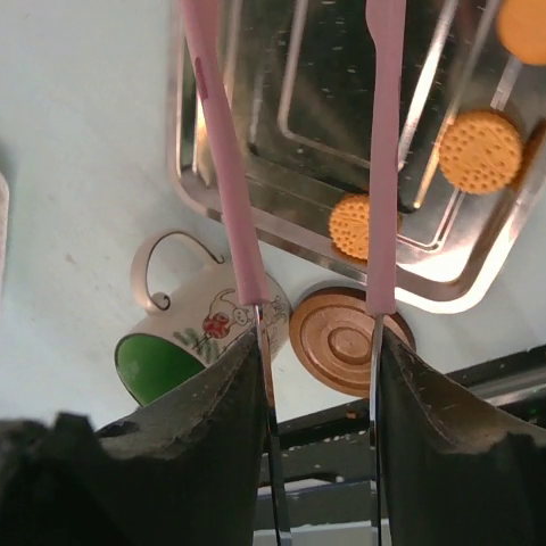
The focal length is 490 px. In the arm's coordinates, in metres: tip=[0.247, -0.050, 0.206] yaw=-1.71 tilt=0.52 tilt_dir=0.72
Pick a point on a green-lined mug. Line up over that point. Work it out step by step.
Green-lined mug: at (198, 319)
Where the gripper would land: (445, 151)
Gap right in the image ≈ -0.149 m
Gap up in the image ≈ -0.119 m
Image right, in the arm's axes = (cos(yaw), sin(yaw)) = (cos(-1.71), sin(-1.71)) = (-0.139, -0.990)
Image up, in the arm's axes = (-sin(yaw), cos(yaw)) = (0.990, -0.139)
Move = gap right × image right + gap up × image up = -0.149 × (-0.139, -0.990) + (-0.119) × (0.990, -0.139) = (-0.097, 0.164) m
Target = tip + move = (0.247, -0.050) + (-0.097, 0.164) = (0.150, 0.114) m
Distance to move = √((-0.097)² + 0.164²) = 0.191 m
Lined up before moving (within 0.02 m)? 0.191 ≥ 0.02, so no
